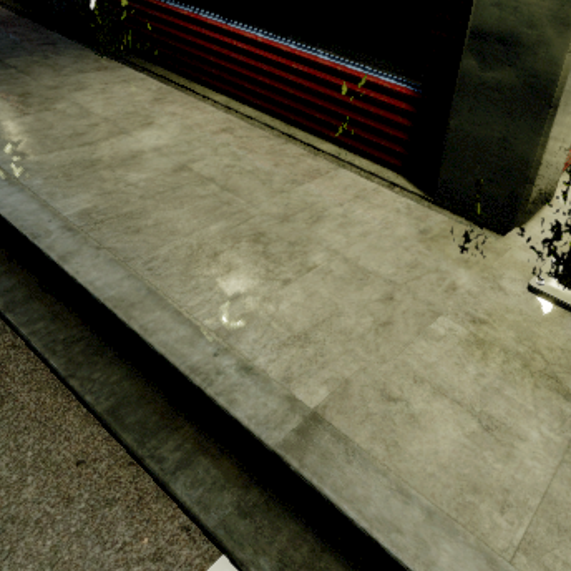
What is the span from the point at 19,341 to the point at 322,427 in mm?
2192

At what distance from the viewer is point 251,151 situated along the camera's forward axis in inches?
229

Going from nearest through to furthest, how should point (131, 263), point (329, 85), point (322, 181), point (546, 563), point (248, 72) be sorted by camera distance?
point (546, 563) → point (131, 263) → point (322, 181) → point (329, 85) → point (248, 72)

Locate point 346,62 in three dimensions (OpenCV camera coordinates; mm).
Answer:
(682, -2545, 5706)

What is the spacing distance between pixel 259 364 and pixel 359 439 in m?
0.79

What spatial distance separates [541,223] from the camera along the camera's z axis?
14.7 feet

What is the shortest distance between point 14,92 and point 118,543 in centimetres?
576

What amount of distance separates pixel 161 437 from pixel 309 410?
0.84 meters

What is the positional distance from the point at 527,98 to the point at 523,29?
0.59 metres

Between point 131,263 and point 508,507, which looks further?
point 131,263

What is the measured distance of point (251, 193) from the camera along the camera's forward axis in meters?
5.12

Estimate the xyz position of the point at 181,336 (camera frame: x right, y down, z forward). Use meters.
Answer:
(-0.62, 0.29, 3.63)

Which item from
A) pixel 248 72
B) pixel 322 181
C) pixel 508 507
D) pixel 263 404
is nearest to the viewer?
pixel 508 507

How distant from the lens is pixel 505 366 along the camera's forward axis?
3475mm

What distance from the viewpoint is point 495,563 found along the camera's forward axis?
254 cm

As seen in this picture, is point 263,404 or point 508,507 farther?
point 263,404

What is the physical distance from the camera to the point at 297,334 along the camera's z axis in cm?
369

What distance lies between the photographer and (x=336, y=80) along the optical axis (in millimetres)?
5856

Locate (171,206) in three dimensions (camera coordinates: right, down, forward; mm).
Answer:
(-969, -730, 4881)

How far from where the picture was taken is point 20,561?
2.93m

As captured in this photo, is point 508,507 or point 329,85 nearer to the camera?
point 508,507

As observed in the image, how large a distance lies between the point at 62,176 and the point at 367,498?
13.2 feet

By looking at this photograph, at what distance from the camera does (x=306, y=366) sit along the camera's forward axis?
3.48 meters
